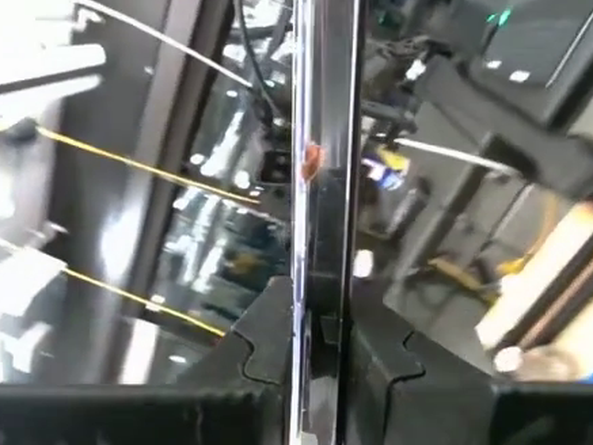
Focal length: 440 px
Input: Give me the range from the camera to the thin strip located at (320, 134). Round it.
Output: 0.08 m
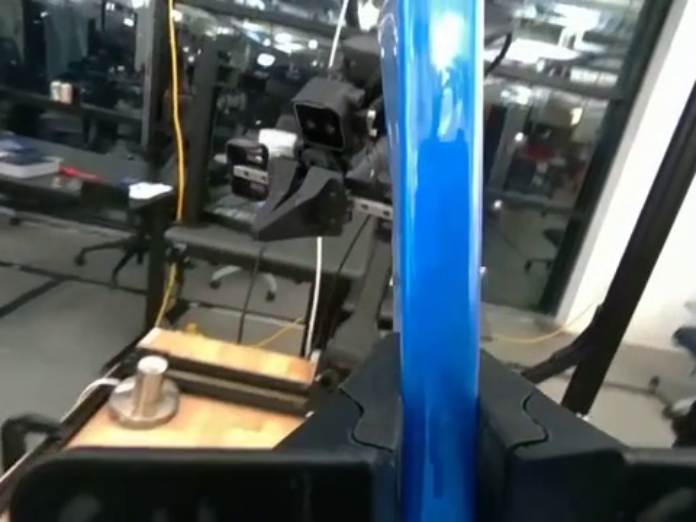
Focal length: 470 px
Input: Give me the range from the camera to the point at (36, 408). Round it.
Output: 1.85 m
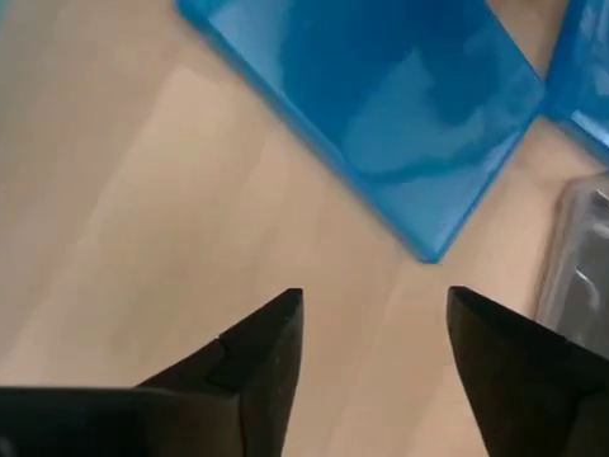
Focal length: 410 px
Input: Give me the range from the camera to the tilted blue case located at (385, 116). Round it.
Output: 0.22 m
